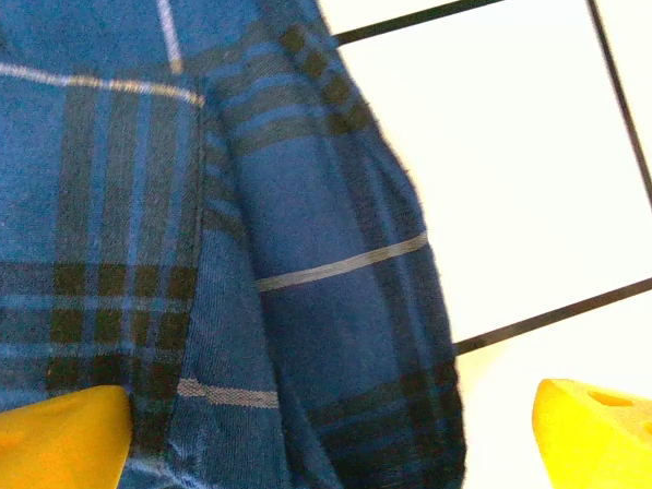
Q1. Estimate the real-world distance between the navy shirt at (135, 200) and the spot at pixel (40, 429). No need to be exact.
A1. 59 mm.

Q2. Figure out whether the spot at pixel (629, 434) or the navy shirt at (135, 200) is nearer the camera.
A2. The spot at pixel (629, 434).

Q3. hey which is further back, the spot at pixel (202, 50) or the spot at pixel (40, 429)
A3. The spot at pixel (202, 50).

